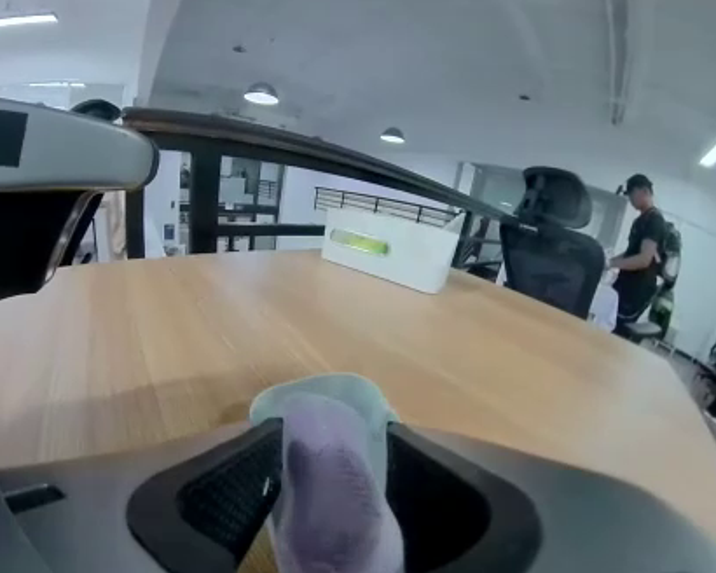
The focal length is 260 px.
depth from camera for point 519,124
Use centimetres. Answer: about 432.1 cm
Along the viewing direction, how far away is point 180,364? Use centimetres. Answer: about 17.3 cm
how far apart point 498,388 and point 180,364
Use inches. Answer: about 11.1 in
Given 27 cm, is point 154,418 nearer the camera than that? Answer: yep
